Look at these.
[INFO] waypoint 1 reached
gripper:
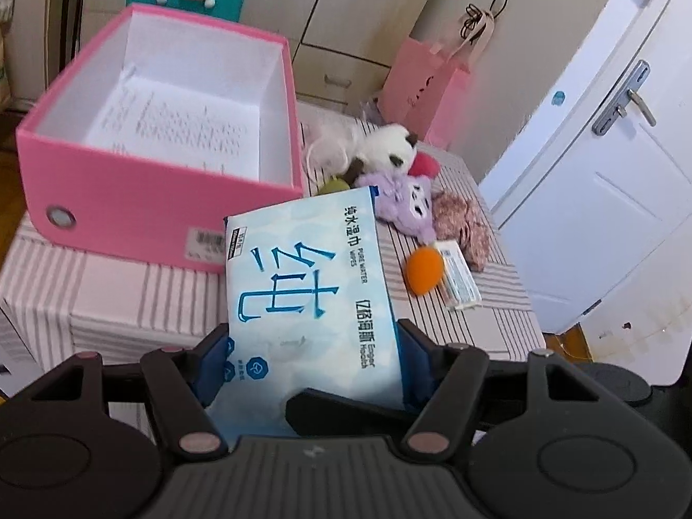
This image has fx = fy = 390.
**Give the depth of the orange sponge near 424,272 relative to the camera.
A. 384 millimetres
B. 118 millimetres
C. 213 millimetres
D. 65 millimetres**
A

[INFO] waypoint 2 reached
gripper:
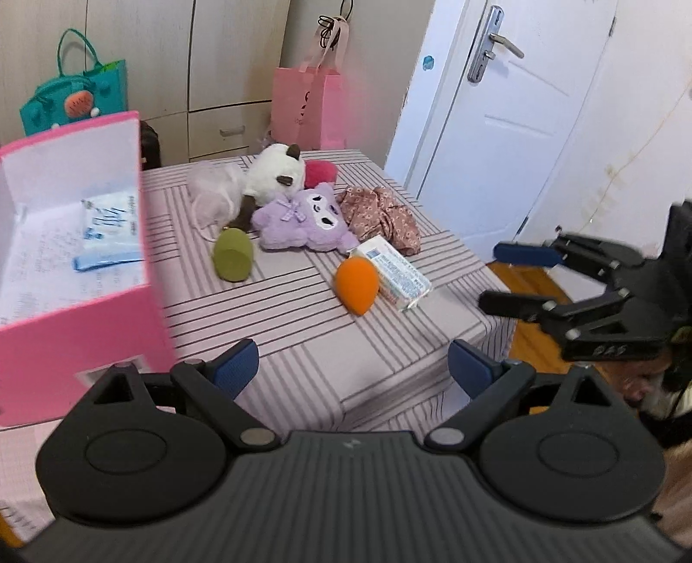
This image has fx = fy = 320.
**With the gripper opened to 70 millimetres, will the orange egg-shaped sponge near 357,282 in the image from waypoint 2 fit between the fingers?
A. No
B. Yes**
B

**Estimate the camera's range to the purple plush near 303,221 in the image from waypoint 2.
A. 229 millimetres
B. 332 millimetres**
B

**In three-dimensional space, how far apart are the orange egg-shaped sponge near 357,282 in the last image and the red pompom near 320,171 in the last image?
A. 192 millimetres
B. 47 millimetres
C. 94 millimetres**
A

